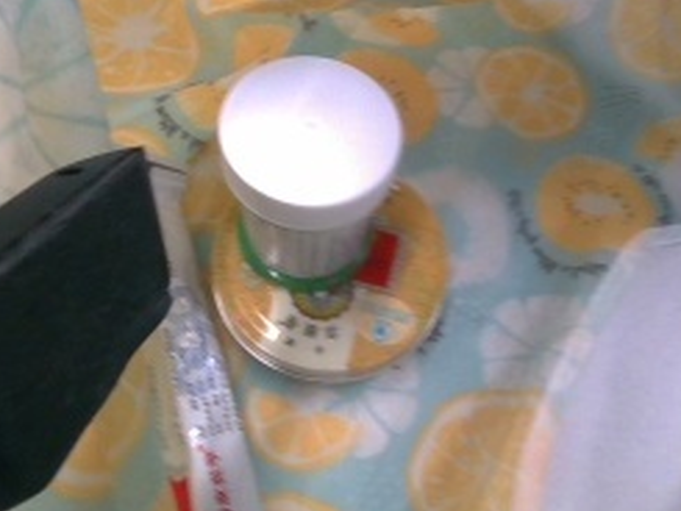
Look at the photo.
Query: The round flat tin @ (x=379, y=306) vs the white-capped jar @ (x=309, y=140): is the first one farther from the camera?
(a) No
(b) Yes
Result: b
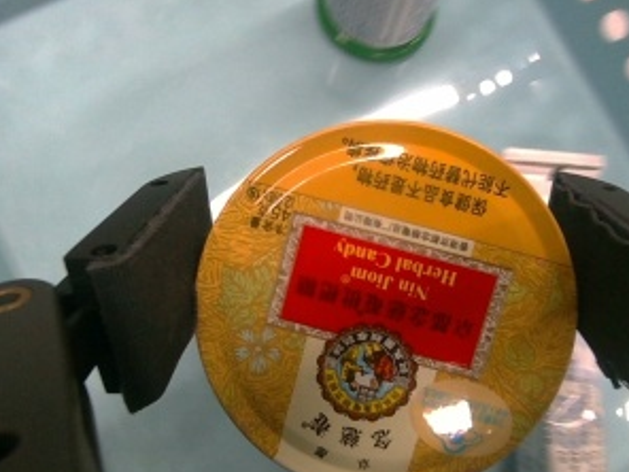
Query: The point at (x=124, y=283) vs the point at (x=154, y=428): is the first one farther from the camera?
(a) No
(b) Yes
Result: a
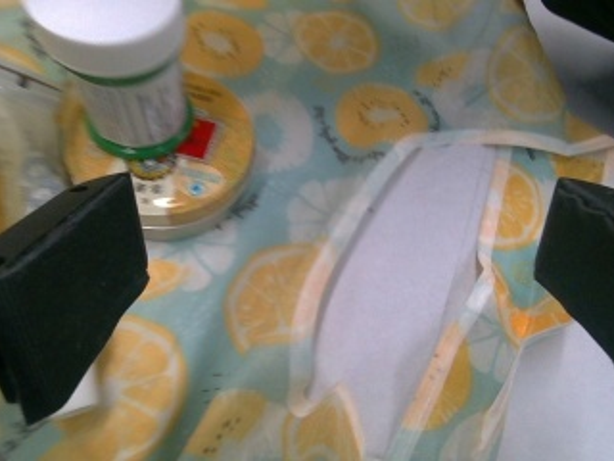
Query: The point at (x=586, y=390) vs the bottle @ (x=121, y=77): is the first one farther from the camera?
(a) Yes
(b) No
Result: a
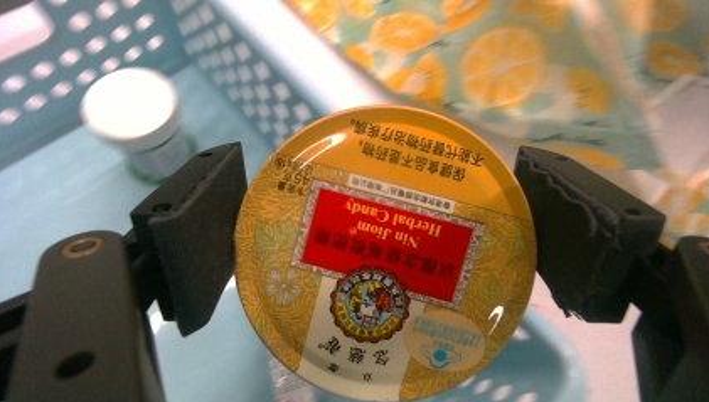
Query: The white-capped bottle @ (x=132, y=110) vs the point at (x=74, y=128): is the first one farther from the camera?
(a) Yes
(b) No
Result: b
